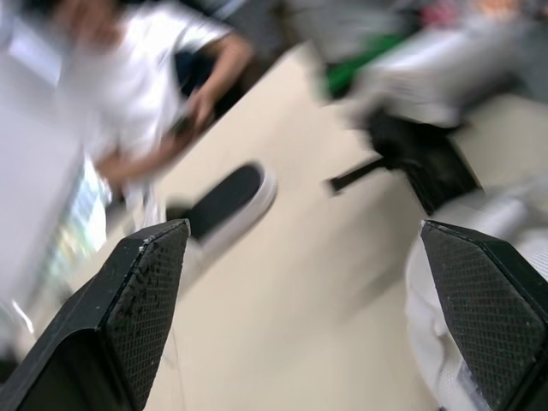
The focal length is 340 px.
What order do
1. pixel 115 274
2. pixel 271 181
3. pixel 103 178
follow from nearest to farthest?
pixel 115 274 → pixel 271 181 → pixel 103 178

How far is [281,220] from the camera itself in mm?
345

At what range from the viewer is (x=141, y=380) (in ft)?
0.221

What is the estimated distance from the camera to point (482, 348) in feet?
0.237

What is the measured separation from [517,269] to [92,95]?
110.4 cm

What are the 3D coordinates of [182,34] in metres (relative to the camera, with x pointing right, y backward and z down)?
(-0.272, -0.984, -0.504)

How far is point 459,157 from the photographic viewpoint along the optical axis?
0.596 ft

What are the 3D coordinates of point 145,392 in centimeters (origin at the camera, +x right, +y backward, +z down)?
(-2.7, -6.9, 3.9)

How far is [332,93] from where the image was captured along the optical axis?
190mm

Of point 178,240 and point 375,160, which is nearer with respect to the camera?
point 178,240

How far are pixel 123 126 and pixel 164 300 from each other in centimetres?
99.9

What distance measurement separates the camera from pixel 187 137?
82.9cm

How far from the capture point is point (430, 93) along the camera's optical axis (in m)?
0.121

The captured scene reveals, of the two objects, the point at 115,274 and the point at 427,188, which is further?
the point at 427,188

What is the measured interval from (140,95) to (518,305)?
3.451 ft

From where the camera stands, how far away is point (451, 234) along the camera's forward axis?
0.085 meters

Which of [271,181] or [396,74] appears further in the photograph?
[271,181]

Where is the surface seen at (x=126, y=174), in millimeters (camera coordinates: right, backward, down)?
(-390, -878, -83)

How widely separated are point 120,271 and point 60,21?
1.073 m

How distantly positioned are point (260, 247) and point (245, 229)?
3.2cm

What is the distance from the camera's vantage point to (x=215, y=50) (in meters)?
1.007

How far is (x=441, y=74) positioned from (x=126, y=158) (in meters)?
0.937

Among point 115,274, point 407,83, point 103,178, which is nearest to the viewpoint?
point 115,274
